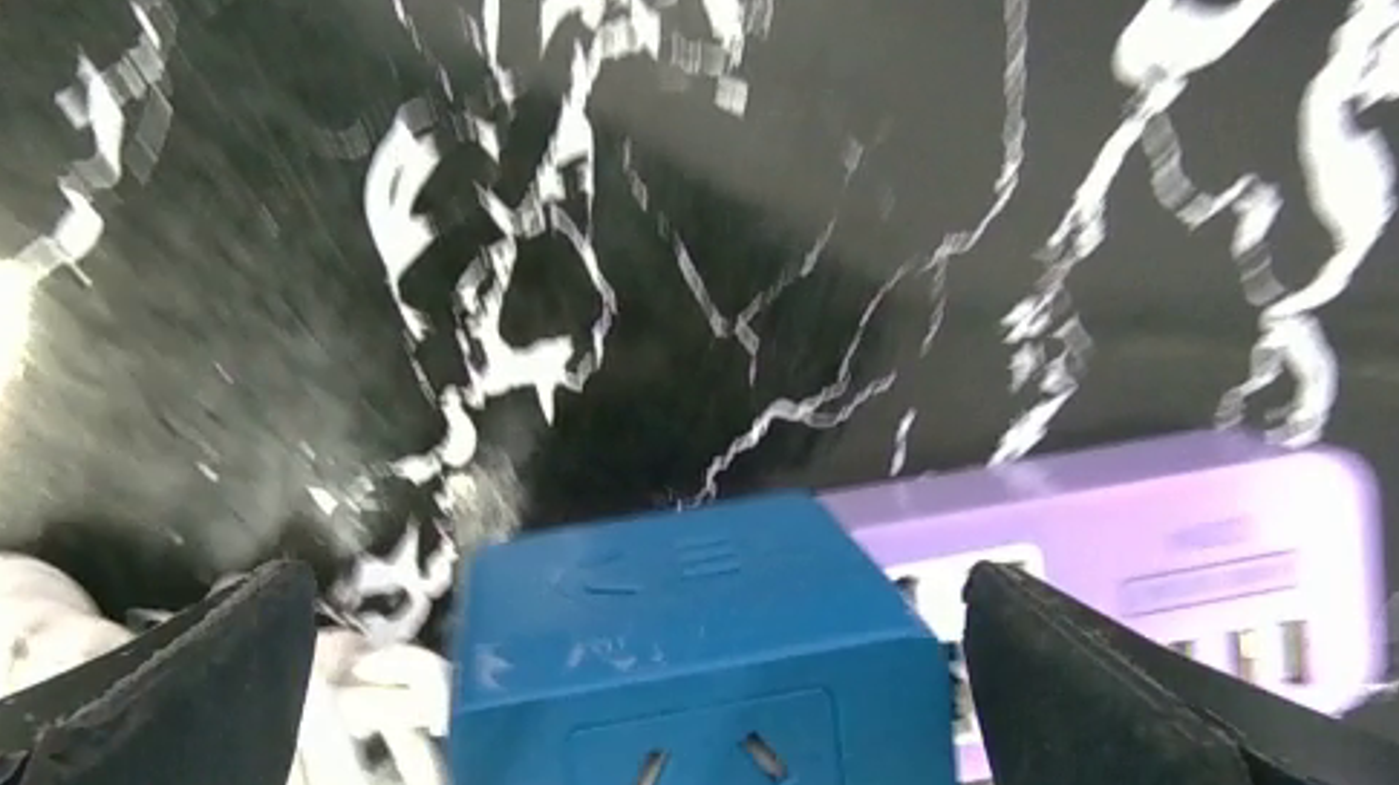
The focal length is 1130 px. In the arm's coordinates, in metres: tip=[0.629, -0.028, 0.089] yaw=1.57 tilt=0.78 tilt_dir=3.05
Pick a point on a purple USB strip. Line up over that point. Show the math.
Purple USB strip: at (1230, 546)
Spot straight below the gripper: (635, 589)
Offset right in the image ≈ 0.106 m
Offset up in the image ≈ -0.004 m
Image right, in the arm's axes = (cos(yaw), sin(yaw)) = (cos(1.57), sin(1.57)) = (0.001, 1.000)
Image up, in the arm's axes = (-sin(yaw), cos(yaw)) = (-1.000, 0.001)
Move = offset right * image right + offset up * image up = 0.106 * (0.001, 1.000) + (-0.004) * (-1.000, 0.001) = (0.004, 0.106) m
Goal = tip + move = (0.629, -0.028) + (0.004, 0.106) = (0.633, 0.078) m
Distance to move = sqrt(0.004^2 + 0.106^2) = 0.106 m
Lined up before moving (within 0.02 m)? 0.106 >= 0.02, so no
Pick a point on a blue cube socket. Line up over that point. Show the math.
Blue cube socket: at (705, 777)
Spot straight below the gripper: (635, 589)
Offset right in the image ≈ 0.006 m
Offset up in the image ≈ -0.017 m
Image right, in the arm's axes = (cos(yaw), sin(yaw)) = (cos(1.57), sin(1.57)) = (0.001, 1.000)
Image up, in the arm's axes = (-sin(yaw), cos(yaw)) = (-1.000, 0.001)
Move = offset right * image right + offset up * image up = 0.006 * (0.001, 1.000) + (-0.017) * (-1.000, 0.001) = (0.017, 0.006) m
Goal = tip + move = (0.629, -0.028) + (0.017, 0.006) = (0.646, -0.022) m
Distance to move = sqrt(0.017^2 + 0.006^2) = 0.018 m
Lined up before moving (within 0.02 m)? 0.018 < 0.02, so yes
